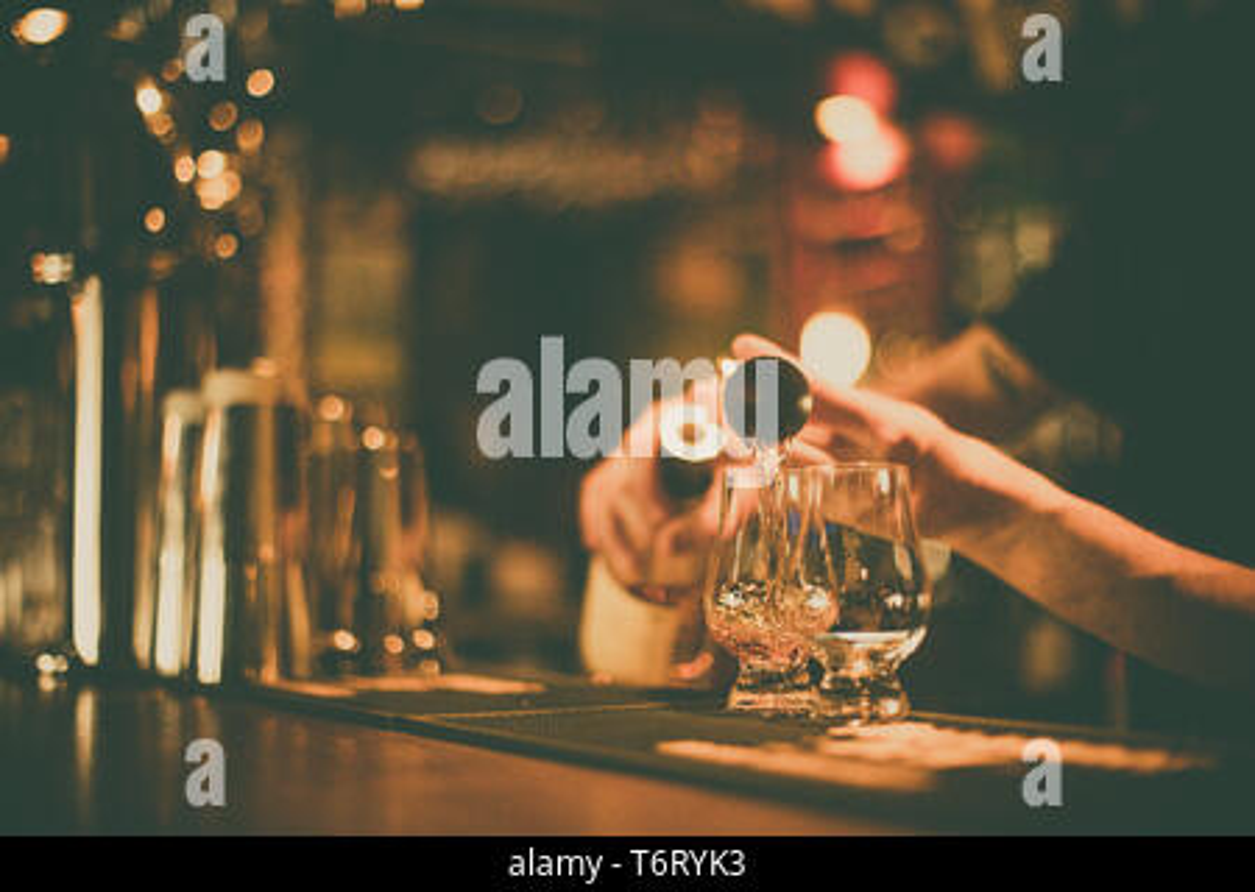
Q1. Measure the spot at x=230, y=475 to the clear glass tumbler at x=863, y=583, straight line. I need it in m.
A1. 0.402m

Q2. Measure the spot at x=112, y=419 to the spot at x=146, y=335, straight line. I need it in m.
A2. 0.058m

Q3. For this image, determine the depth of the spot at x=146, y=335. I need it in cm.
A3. 127.9cm

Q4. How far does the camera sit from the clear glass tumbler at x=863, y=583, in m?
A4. 0.914m

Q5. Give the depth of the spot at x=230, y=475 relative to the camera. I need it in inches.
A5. 45.4in

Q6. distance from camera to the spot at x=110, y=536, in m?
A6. 1.240m

